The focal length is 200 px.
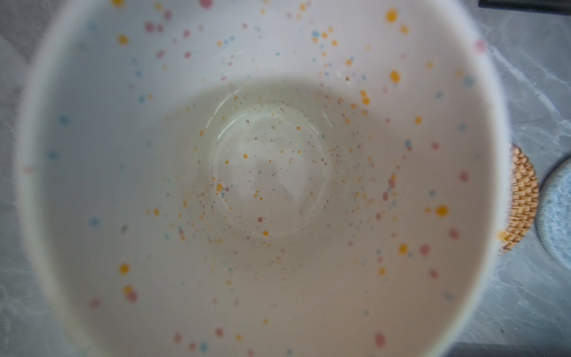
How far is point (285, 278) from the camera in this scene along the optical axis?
0.317ft

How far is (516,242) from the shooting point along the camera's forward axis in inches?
6.93

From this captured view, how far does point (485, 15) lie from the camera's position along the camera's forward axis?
17.5cm

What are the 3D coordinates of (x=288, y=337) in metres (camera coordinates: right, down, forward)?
(0.003, 0.046, 0.061)

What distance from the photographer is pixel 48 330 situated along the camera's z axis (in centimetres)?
19.3

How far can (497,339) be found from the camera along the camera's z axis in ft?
0.613

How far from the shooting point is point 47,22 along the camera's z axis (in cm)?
17.9

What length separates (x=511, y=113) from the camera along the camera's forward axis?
7.03 inches

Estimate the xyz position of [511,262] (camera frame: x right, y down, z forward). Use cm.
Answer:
(21.4, 7.5, 18.4)

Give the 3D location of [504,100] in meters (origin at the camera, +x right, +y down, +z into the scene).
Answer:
(0.202, -0.062, 0.178)

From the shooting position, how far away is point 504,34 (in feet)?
0.577

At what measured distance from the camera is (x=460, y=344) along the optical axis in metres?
0.187
